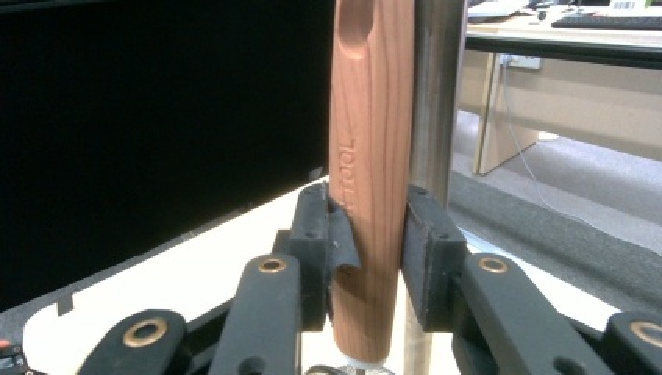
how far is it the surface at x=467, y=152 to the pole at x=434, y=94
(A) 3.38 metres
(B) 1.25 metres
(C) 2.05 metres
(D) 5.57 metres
C
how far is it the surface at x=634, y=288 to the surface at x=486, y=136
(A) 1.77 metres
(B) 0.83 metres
B
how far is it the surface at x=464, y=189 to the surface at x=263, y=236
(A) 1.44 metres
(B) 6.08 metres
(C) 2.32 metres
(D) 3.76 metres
A
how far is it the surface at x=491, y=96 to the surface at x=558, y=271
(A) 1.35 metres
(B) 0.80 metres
B
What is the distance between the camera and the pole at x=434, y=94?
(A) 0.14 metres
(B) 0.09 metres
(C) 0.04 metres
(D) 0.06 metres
A
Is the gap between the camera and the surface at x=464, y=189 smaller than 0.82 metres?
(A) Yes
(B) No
B
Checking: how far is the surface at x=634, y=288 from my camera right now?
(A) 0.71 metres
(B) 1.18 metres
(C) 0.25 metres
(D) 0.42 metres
B
